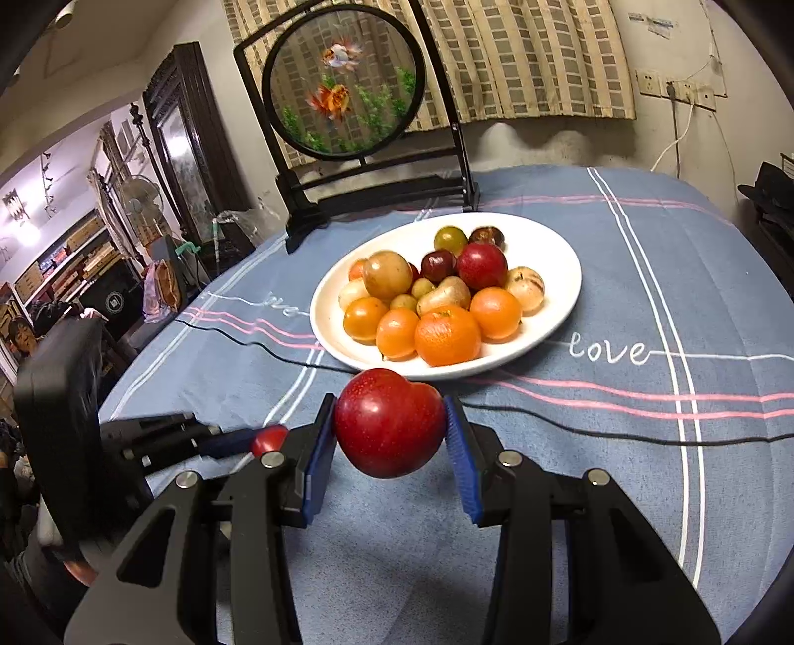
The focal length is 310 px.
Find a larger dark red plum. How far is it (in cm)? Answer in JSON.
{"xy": [390, 427], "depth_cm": 9.6}
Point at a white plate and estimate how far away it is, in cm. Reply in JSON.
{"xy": [561, 277], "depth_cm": 23.3}
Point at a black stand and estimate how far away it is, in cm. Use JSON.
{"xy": [343, 89], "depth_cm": 38.6}
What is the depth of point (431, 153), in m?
0.428
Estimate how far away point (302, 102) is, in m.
0.416
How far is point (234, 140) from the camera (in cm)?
127.3
